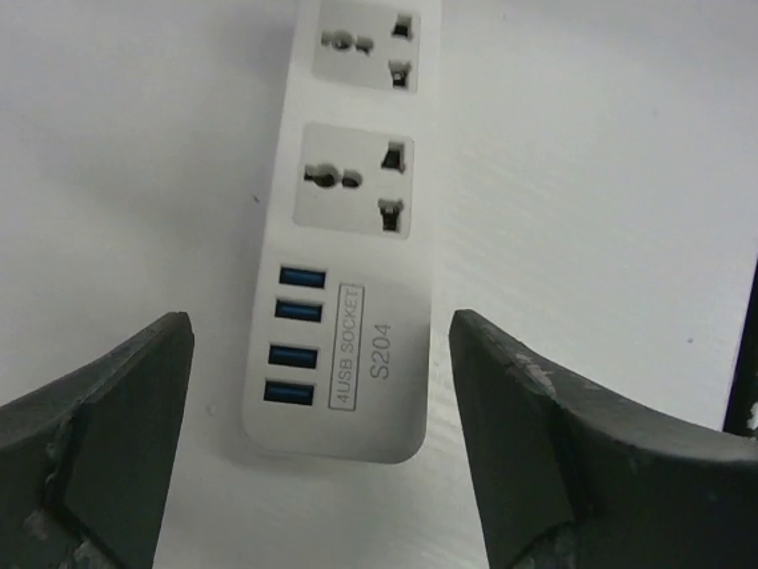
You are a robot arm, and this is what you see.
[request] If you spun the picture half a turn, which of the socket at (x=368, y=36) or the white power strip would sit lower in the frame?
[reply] the socket
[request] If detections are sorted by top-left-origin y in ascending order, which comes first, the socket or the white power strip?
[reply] the socket
